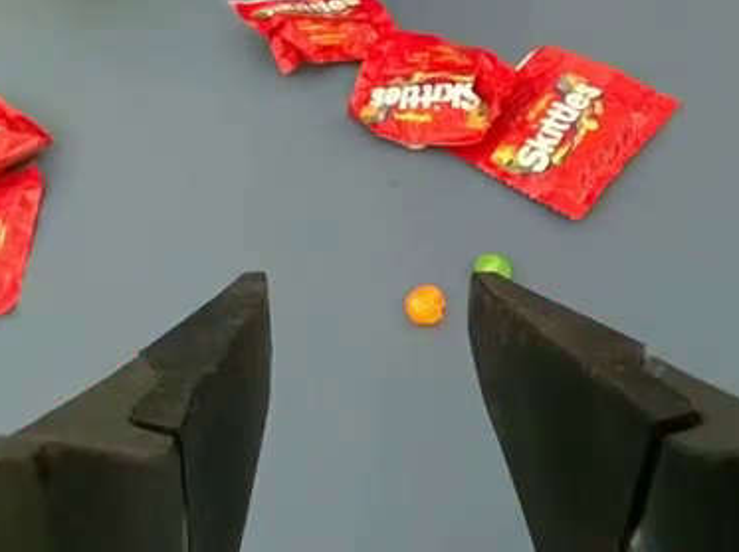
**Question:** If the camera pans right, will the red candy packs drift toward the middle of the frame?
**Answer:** yes

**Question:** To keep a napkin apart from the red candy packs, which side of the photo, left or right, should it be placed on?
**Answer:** left

